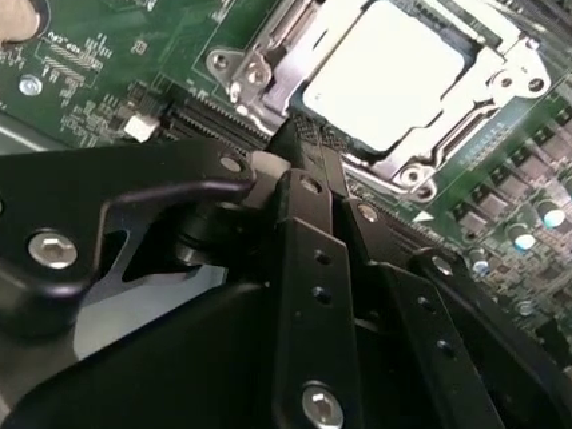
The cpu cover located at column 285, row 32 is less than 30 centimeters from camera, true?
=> yes
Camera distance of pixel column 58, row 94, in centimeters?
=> 19 centimeters
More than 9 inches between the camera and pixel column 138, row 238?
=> no
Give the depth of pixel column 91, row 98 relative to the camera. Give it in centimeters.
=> 19 centimeters
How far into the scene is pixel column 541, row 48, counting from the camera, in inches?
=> 7 inches
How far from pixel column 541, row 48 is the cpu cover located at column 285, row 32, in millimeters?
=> 86 millimeters
